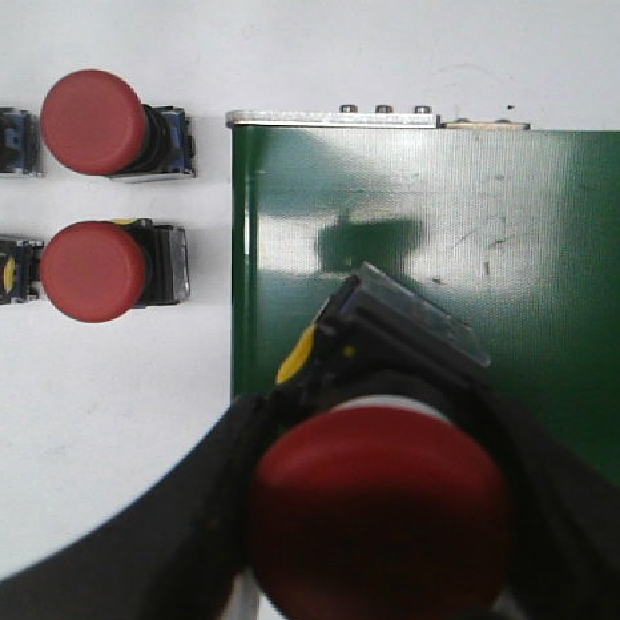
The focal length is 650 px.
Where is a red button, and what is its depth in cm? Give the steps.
Position in the image: (92, 265)
Edges: (40, 271), (145, 271)
Apparent size = 145 − 40 = 105 px
Real size ≈ 3.7 cm
Distance = focal length × real size / apparent size = 650 × 3.7 / 105 = 22.9 cm
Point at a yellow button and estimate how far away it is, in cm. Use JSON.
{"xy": [293, 363], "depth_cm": 13.0}
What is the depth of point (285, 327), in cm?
24.8
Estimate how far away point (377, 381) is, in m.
0.12
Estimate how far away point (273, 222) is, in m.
0.24
